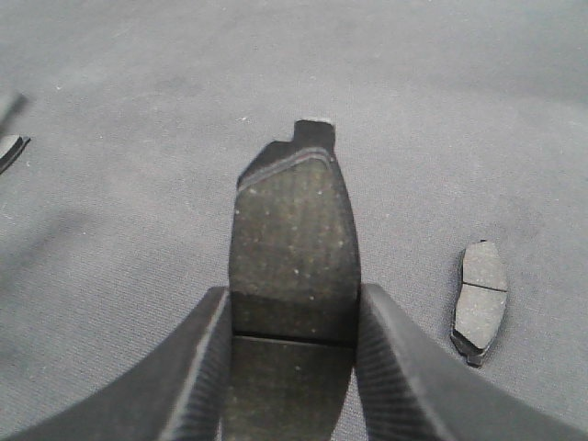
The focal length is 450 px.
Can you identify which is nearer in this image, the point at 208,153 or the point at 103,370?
the point at 103,370

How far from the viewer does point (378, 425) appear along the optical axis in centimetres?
10.0

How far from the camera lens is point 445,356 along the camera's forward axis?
88mm

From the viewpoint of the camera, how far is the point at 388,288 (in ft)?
1.228

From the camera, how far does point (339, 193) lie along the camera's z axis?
0.111 meters

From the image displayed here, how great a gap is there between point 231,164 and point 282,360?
1.270 ft

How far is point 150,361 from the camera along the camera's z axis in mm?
81

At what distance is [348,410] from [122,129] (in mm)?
410

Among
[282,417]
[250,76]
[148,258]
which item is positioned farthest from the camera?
[250,76]

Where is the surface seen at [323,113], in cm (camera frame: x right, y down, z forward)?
(3.4, -11.2, 54.5)

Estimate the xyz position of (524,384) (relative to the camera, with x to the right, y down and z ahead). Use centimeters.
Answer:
(15.7, 12.2, 31.7)

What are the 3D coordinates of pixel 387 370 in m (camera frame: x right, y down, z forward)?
(0.019, 0.034, 0.094)

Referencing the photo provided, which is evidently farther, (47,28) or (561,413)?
(47,28)

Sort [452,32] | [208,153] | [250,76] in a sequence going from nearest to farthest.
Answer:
[208,153], [250,76], [452,32]

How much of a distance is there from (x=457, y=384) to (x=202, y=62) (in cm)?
64.1

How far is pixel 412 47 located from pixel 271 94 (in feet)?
0.722

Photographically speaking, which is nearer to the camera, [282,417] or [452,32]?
[282,417]

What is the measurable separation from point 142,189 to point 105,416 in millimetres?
432

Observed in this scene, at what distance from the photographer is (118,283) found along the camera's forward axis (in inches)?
15.53

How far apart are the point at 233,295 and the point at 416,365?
5.1 centimetres

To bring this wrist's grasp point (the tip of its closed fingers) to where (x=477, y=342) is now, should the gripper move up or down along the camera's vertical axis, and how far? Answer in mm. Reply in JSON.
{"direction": "down", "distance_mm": 66}

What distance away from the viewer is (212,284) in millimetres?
387

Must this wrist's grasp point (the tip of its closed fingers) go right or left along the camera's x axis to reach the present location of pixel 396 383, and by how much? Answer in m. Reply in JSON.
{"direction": "right", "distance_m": 0.019}

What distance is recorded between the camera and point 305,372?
121 millimetres

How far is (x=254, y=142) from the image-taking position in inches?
20.29

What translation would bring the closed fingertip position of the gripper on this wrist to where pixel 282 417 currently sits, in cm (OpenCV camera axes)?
(-0.4, 2.7, 0.4)

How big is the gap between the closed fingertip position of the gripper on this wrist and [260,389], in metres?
0.021
